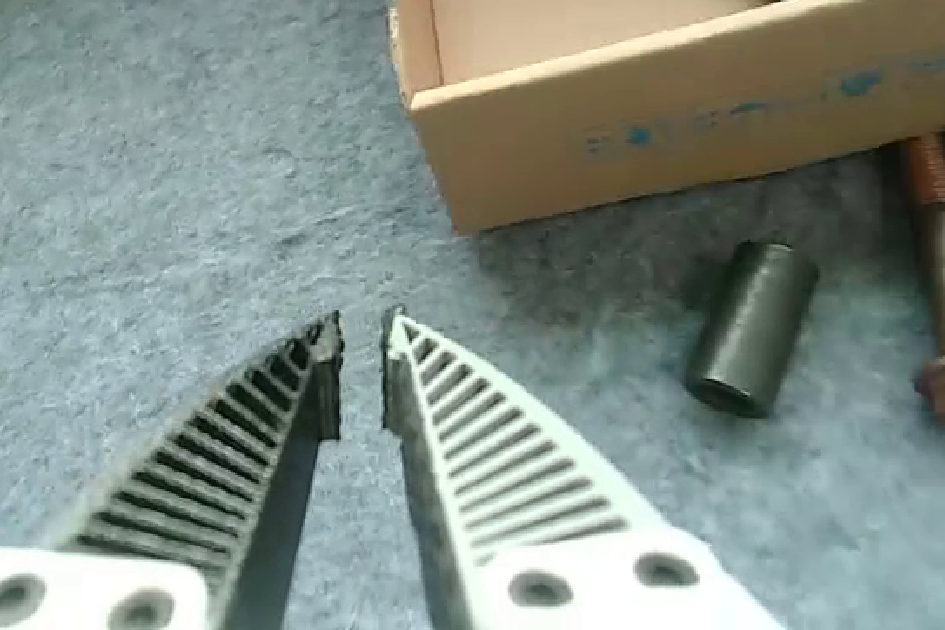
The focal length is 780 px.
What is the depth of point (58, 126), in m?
0.285
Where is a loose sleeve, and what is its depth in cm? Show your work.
Position in the image: (752, 326)
Endpoints: (720, 409), (785, 243)
Apparent size = sqrt((785 - 720)**2 + (409 - 243)**2) = 178 px
Real size ~ 3.8 cm
Distance = focal length * real size / apparent size = 780 * 3.8 / 178 = 16.7 cm
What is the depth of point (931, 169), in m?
0.175
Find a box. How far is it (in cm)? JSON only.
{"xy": [650, 127], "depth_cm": 16.9}
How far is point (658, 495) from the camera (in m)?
0.167
